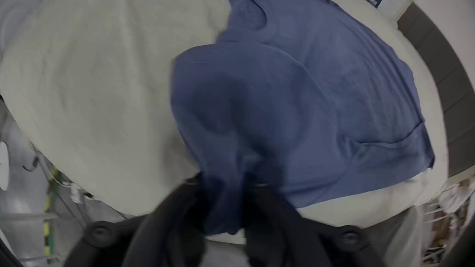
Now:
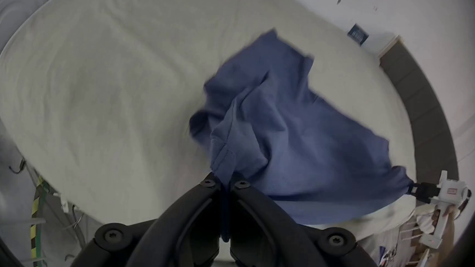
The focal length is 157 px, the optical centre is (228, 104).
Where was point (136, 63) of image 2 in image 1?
[141, 4]
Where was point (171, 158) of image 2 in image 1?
[174, 76]
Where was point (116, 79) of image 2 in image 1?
[119, 18]
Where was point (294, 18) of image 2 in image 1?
out of view
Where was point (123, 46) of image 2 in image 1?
out of view
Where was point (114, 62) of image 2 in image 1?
[119, 8]
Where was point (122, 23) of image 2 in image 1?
out of view
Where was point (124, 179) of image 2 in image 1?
[112, 108]
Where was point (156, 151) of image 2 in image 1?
[156, 70]
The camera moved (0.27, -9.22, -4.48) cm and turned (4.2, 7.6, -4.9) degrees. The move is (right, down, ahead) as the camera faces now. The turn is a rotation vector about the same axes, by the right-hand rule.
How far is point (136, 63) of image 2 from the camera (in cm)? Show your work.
Match in image 1: (141, 4)
Lens distortion: too large to triangulate
Depth ≈ 23.5 cm
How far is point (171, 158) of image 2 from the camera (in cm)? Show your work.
Match in image 1: (174, 76)
Lens distortion: too large to triangulate
Depth ≈ 18.7 cm
